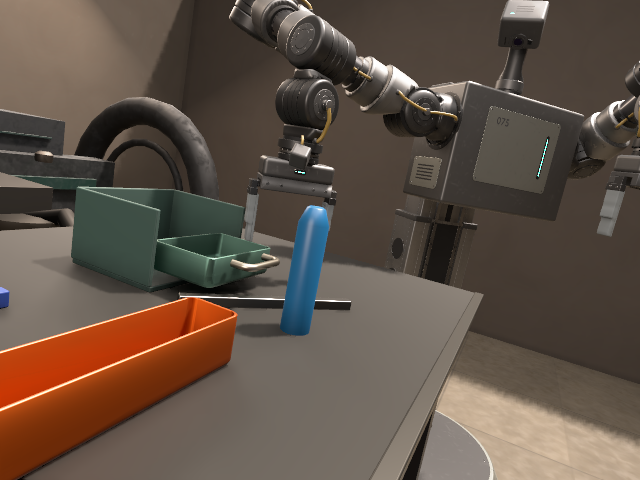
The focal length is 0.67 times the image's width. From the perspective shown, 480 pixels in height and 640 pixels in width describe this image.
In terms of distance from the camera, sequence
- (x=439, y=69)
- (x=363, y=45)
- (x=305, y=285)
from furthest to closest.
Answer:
(x=363, y=45), (x=439, y=69), (x=305, y=285)

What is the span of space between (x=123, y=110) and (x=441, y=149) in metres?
2.140

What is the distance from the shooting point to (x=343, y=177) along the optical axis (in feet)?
11.474

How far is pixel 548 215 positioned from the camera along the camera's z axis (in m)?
1.092

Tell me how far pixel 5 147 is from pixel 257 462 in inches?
93.08

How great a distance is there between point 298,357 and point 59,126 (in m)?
2.364

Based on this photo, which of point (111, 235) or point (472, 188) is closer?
point (111, 235)

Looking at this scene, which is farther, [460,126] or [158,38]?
[158,38]

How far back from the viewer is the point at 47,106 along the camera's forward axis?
303.8 centimetres

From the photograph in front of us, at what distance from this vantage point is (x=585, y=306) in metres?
2.850

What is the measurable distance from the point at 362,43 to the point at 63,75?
2.179m

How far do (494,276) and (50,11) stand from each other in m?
3.511

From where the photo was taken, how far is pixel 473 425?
1.915 meters

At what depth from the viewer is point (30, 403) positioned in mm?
235

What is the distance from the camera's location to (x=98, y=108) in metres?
3.383

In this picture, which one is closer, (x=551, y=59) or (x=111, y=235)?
(x=111, y=235)

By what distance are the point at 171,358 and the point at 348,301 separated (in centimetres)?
33.2

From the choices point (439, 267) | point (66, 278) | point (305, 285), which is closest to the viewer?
point (305, 285)

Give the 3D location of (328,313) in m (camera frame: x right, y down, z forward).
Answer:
(0.012, 0.101, 0.602)

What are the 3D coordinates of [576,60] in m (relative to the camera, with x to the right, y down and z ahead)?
(1.620, -1.134, 2.759)

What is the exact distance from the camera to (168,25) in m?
3.782

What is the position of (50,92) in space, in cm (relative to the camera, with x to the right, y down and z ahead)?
(-187.2, -102.4, 303.3)

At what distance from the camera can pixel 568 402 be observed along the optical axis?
2315 mm
